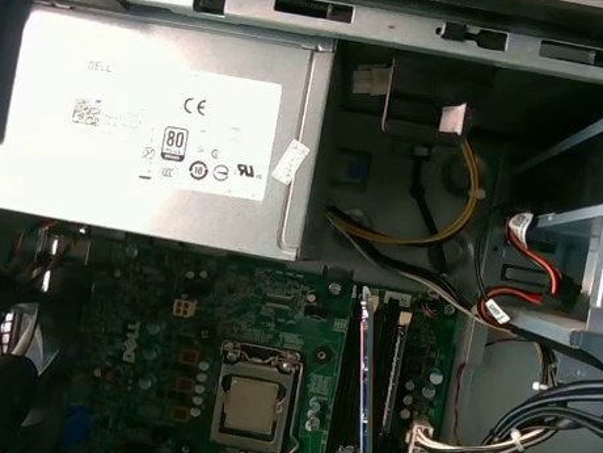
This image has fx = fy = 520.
* **pixel (447, 88) depth value:** 18.9 cm
* **pixel (392, 351) distance to camera:** 30.8 cm
* **pixel (172, 160) observed depth:** 19.4 cm
* **farther object (pixel (345, 192) | pixel (319, 0)):** pixel (345, 192)
* **pixel (227, 237) depth value:** 19.0 cm
